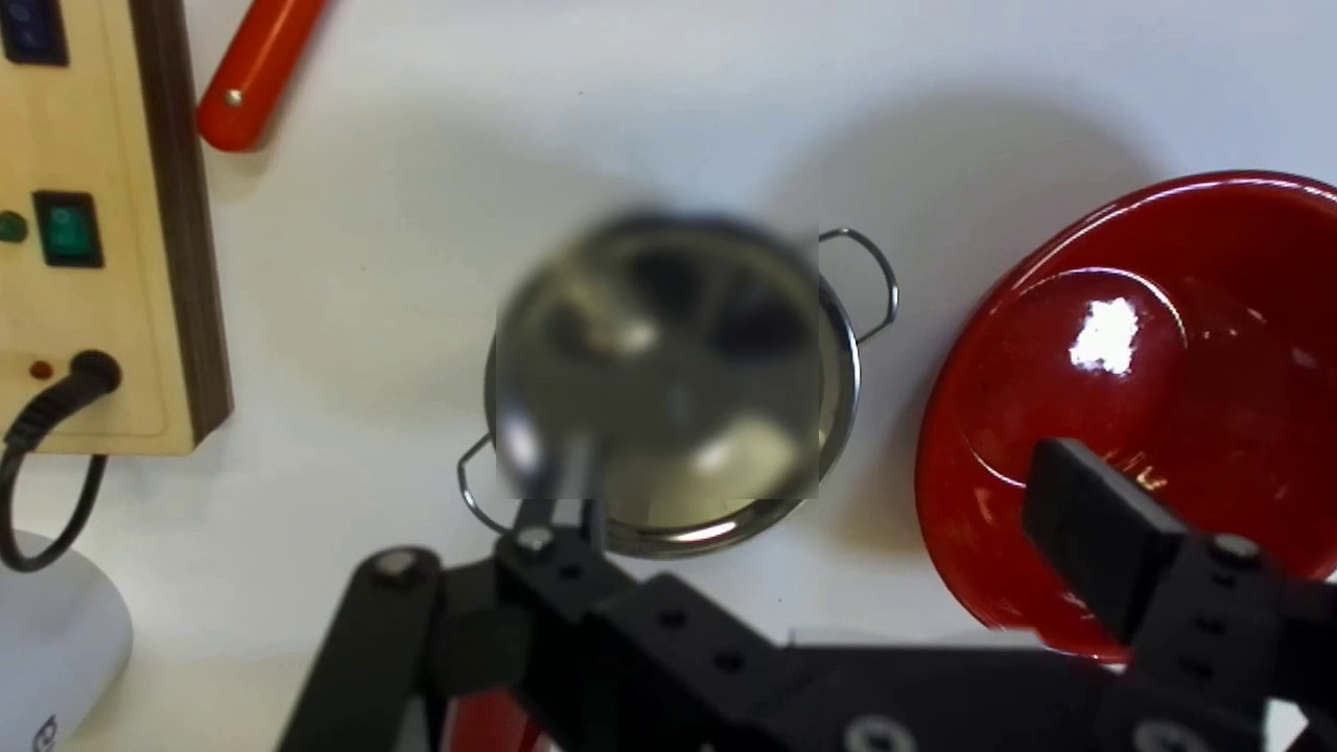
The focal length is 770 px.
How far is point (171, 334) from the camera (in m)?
0.230
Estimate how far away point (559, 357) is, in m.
0.201
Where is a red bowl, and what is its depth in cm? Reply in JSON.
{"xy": [1149, 341], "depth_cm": 28.1}
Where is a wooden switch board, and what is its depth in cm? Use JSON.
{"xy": [109, 278], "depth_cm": 22.4}
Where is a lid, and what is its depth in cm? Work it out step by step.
Position in the image: (675, 367)
Endpoints: (487, 385), (857, 385)
Size in the image = 857 − 487 = 370 px
Physical size ≈ 10.1 cm
Distance = focal length × physical size / size in the image = 770 × 10.1 / 370 = 21.0 cm
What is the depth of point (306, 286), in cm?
25.6
